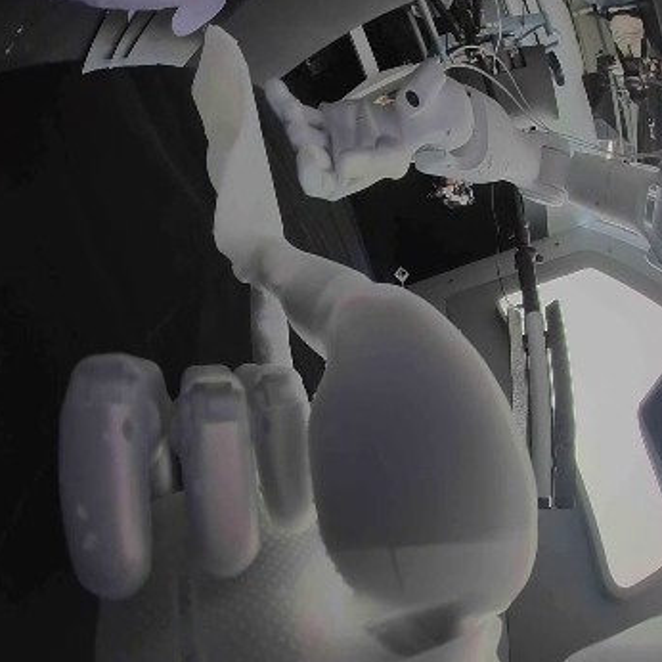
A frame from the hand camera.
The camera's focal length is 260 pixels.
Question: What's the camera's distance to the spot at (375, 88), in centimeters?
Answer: approximately 115.7 centimeters

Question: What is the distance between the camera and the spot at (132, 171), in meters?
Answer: approximately 0.501 meters

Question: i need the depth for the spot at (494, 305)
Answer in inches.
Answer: approximately 80.8 inches

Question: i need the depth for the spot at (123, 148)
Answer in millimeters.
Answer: approximately 473 millimeters

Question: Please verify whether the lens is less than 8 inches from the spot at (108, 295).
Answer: no

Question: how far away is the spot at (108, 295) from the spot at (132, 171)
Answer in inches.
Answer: approximately 11.3 inches

